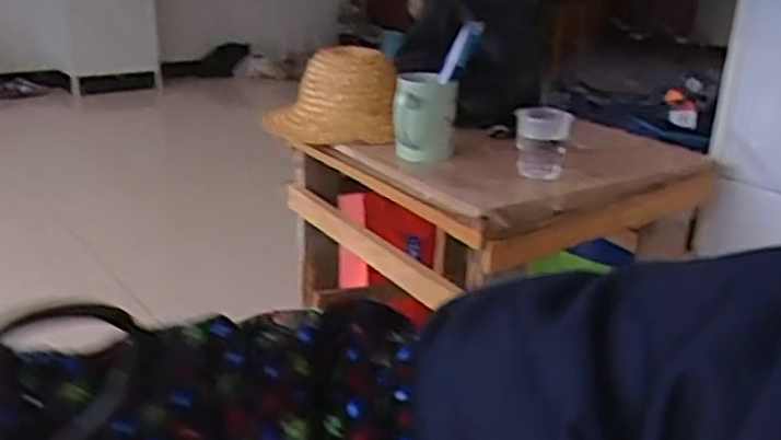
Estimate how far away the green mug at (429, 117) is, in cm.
98.6
